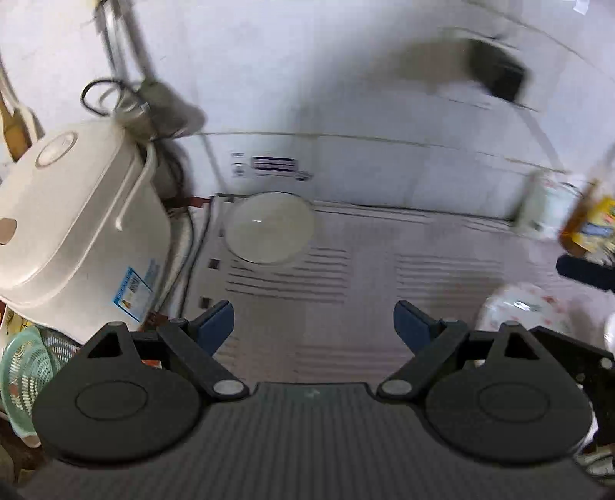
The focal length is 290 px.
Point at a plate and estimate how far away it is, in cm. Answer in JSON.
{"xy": [526, 307], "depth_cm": 30.0}
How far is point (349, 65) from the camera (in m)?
0.254
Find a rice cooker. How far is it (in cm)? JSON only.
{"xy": [69, 215], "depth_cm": 17.8}
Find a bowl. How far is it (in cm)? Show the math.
Position in the image: (269, 227)
Edge pixels: (222, 228), (315, 228)
Span in the image = 315 - 222 = 93 px
True span ≈ 13.2 cm
Distance from the camera = focal length · true span / span in the image = 290 · 13.2 / 93 = 41.2 cm
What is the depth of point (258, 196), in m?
0.414
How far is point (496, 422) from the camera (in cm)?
4.2
